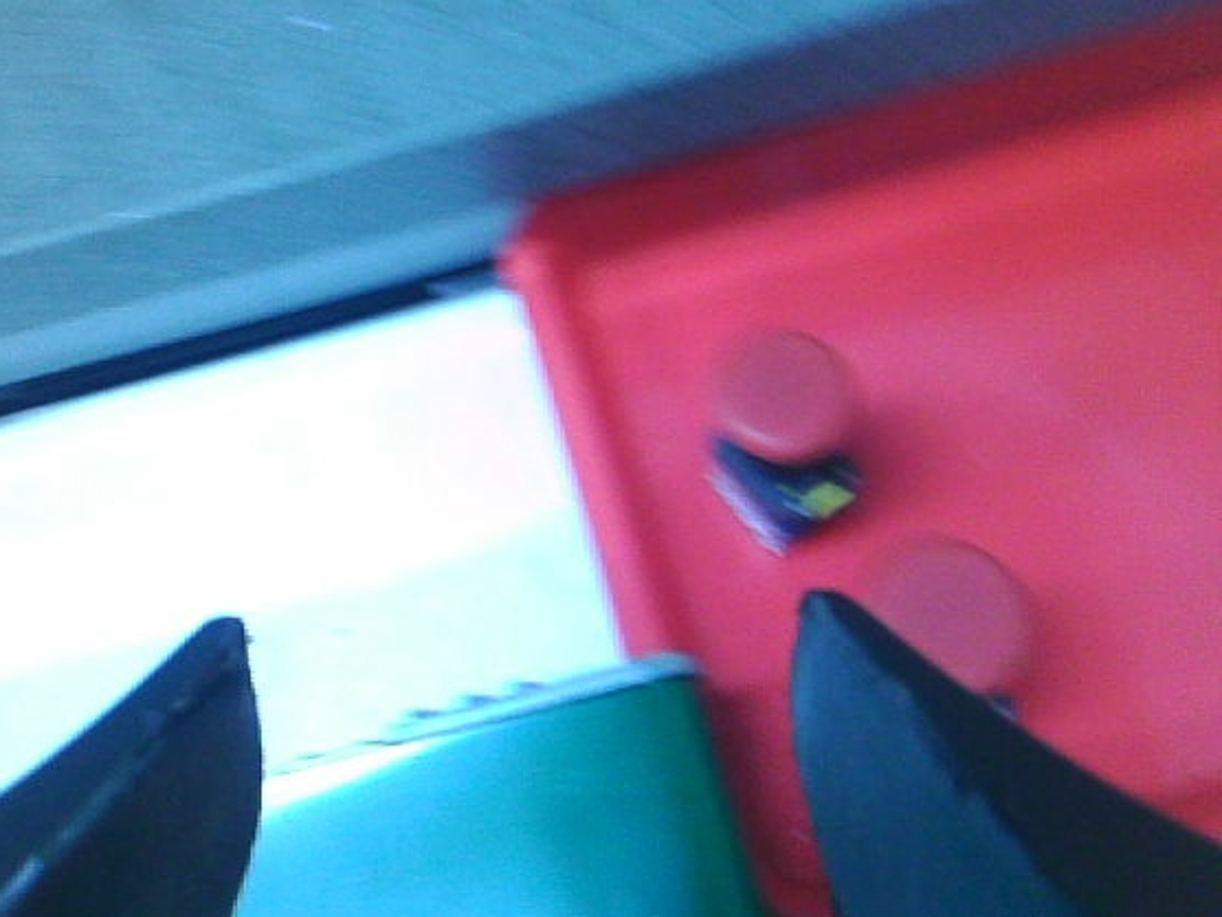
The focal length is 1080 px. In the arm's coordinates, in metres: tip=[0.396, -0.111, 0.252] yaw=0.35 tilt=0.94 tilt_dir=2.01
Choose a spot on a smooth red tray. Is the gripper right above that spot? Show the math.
Smooth red tray: pixel (1047, 289)
Spot straight below the gripper: (628, 906)
Offset right in the picture ~ 0.154 m
Offset up in the picture ~ 0.194 m
Picture right, in the arm's axes = (cos(yaw), sin(yaw)) = (cos(0.35), sin(0.35)) = (0.939, 0.343)
Picture up, in the arm's axes = (-sin(yaw), cos(yaw)) = (-0.343, 0.939)
Move = offset right * picture right + offset up * picture up = 0.154 * (0.939, 0.343) + 0.194 * (-0.343, 0.939) = (0.078, 0.235) m
Goal = tip + move = (0.396, -0.111) + (0.078, 0.235) = (0.474, 0.124) m
Length of the move = sqrt(0.078**2 + 0.235**2) = 0.248 m
Lined up (within 0.02 m)? 0.248 >= 0.02, so no
